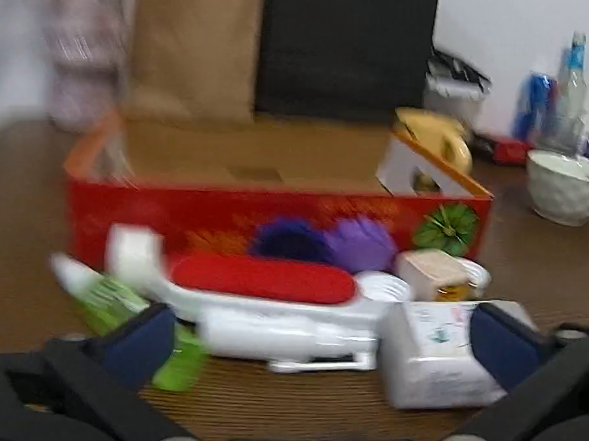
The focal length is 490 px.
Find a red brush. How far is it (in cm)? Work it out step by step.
Location: (270, 278)
Endpoints: (171, 268), (356, 287)
Apparent size = √((356 − 171)² + (287 − 268)²) = 186 px
True size ≈ 11.3 cm
Distance = focal length × true size / apparent size = 490 × 11.3 / 186 = 29.8 cm
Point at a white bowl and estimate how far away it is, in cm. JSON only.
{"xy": [571, 190], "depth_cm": 55.0}
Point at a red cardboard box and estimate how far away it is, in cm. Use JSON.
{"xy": [241, 164], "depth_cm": 54.6}
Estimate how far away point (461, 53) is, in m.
0.849
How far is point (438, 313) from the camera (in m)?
0.259
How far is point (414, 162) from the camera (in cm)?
53.5
